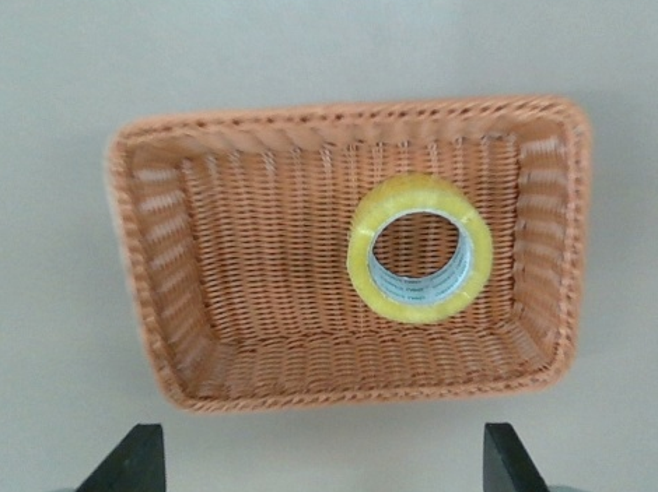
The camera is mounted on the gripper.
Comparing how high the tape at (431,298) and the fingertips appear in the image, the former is higher.
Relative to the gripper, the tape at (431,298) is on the right.
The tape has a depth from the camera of 432 millimetres.
